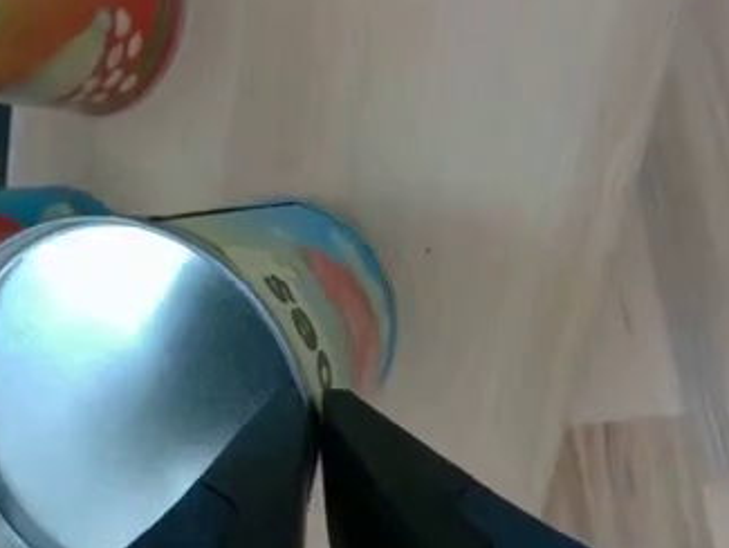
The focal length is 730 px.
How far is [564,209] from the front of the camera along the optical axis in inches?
7.24

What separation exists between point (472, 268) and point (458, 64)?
0.167 feet

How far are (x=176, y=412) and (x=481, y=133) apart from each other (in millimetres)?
107

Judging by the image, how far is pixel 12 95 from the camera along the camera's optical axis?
178 mm

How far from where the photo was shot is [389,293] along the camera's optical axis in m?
0.198

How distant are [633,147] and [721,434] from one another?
18.7 centimetres

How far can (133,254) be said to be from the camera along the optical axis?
4.64 inches

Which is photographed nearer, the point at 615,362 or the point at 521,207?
the point at 521,207

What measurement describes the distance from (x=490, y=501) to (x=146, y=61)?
174 mm

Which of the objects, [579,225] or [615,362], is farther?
[615,362]

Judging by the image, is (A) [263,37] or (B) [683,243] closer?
(A) [263,37]

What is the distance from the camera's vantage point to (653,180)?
12.44 inches

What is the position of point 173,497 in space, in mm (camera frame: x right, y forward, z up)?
(-33, 122, -39)

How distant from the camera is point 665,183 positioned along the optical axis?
12.37 inches

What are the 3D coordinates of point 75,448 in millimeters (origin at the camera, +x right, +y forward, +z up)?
(-52, 124, -32)

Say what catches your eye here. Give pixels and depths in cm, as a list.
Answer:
- blue-labelled can [90,391]: 12.3 cm

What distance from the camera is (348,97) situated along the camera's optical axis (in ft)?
0.650

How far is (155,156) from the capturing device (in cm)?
22.1
